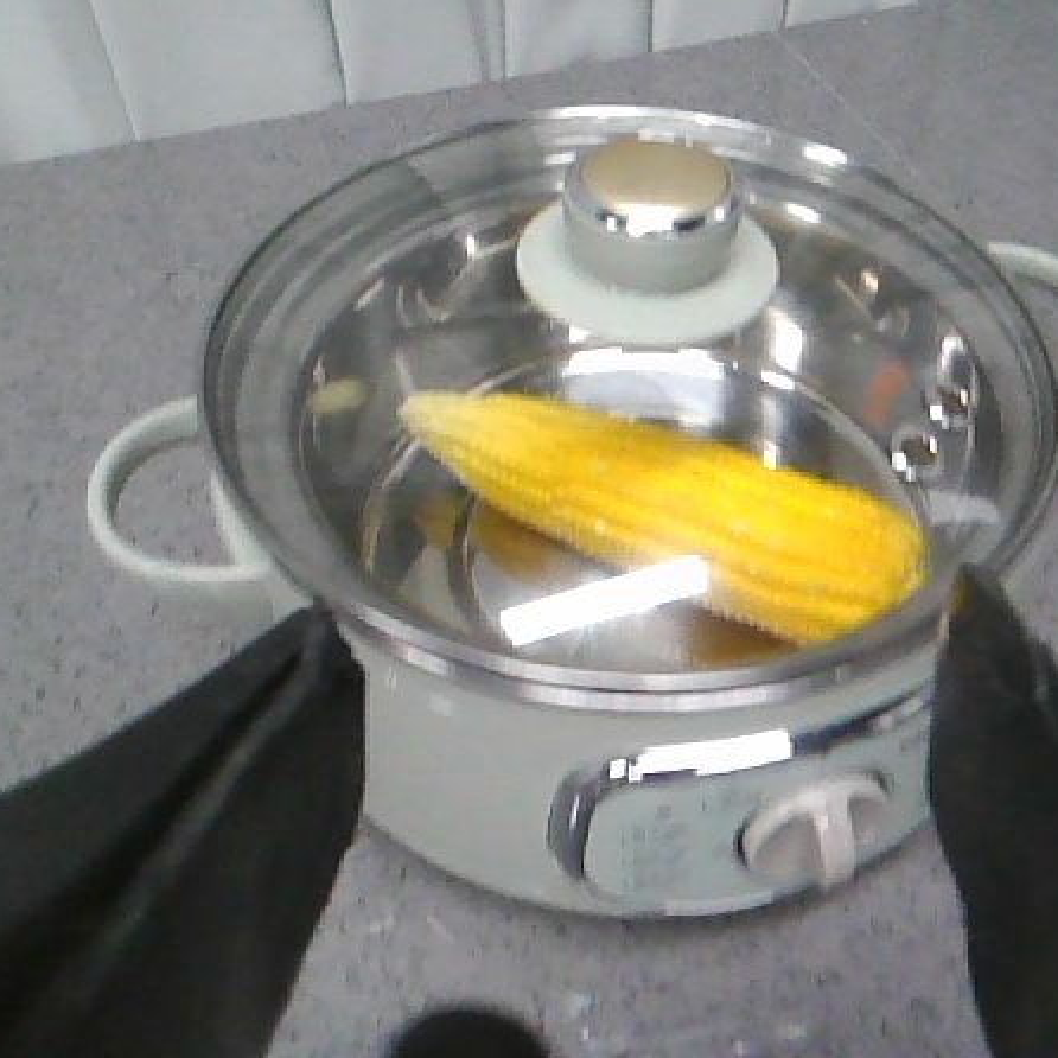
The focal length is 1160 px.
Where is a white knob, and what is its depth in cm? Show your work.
Location: (807, 838)
Endpoints: (748, 864), (887, 808)
Size in pixels = sqrt((887 - 748)^2 + (864 - 808)^2) = 150 px
Physical size ≈ 3.7 cm
Distance from the camera = focal length * physical size / size in pixels = 1160 * 3.7 / 150 = 28.6 cm
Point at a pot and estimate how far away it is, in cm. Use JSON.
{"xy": [698, 273], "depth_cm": 29.1}
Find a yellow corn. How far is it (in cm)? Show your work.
Location: (807, 558)
Endpoints: (637, 566), (680, 435)
Size in pixels = sqrt((680 - 637)^2 + (566 - 435)^2) = 138 px
Physical size ≈ 4.3 cm
Distance from the camera = focal length * physical size / size in pixels = 1160 * 4.3 / 138 = 36.1 cm
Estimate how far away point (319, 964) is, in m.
0.343
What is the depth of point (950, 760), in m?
0.109
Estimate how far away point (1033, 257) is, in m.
0.390
